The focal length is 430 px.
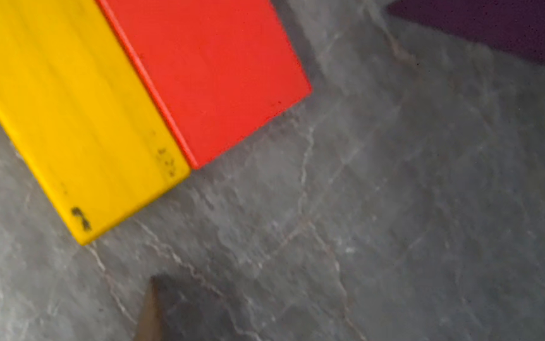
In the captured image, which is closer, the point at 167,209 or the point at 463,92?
the point at 167,209

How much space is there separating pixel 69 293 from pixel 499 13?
0.111 m

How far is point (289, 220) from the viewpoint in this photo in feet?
0.370

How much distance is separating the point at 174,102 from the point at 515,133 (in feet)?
0.299

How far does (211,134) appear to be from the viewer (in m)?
0.090

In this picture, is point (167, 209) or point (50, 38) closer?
point (50, 38)

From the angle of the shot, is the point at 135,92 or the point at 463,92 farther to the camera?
the point at 463,92

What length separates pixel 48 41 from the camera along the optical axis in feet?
0.259

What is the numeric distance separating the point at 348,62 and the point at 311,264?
4.7cm

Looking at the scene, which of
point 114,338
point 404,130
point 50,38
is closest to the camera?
point 50,38

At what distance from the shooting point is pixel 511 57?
130 millimetres

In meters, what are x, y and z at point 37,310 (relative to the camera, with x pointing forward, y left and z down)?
(0.092, 0.058, 0.032)

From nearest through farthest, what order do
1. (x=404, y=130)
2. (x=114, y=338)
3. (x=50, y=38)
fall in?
(x=50, y=38)
(x=114, y=338)
(x=404, y=130)

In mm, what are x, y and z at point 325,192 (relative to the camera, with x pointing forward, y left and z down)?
(115, -12, 6)

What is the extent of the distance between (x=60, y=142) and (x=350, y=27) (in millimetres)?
73

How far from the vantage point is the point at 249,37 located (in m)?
0.092

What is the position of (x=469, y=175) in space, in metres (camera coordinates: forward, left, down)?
(0.128, -0.048, 0.002)

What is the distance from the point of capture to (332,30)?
0.113 metres

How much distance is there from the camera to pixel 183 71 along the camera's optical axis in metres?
0.088

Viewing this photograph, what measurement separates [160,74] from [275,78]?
0.079 feet

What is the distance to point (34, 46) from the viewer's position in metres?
0.078

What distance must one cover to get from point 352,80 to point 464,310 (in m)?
0.067

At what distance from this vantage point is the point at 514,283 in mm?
136
